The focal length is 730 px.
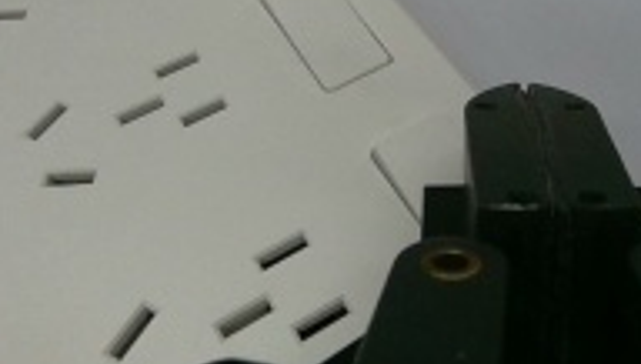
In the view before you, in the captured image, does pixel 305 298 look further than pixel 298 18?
No

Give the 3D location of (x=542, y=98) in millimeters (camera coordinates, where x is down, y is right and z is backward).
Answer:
(-12, 32, -101)

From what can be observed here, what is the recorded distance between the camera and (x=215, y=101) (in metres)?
0.132

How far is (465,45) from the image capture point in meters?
0.162

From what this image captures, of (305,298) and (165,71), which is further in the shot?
(165,71)

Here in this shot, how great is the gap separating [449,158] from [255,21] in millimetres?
48

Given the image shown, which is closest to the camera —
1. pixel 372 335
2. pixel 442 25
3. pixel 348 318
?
pixel 372 335

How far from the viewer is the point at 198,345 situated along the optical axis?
0.109 metres

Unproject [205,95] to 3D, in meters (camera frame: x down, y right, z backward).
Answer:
(-0.016, -0.020, -0.133)

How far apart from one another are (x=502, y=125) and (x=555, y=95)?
0.016 metres

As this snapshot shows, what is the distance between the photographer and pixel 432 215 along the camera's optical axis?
0.295ft

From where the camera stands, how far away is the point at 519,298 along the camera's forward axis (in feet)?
0.257

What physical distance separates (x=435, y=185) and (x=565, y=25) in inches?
2.95

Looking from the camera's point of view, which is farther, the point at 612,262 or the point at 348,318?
the point at 348,318

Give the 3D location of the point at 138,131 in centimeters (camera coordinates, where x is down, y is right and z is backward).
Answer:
(-0.9, -3.0, -13.1)

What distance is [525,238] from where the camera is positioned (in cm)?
7.6

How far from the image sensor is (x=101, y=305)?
11.5 centimetres

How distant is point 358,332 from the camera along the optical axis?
106 millimetres

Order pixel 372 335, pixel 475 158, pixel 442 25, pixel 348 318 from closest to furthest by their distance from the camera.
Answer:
1. pixel 372 335
2. pixel 475 158
3. pixel 348 318
4. pixel 442 25

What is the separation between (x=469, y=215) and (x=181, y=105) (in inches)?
2.56

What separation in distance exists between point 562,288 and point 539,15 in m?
0.104

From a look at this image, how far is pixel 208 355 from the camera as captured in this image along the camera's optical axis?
108mm

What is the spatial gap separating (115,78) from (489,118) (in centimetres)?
7.2
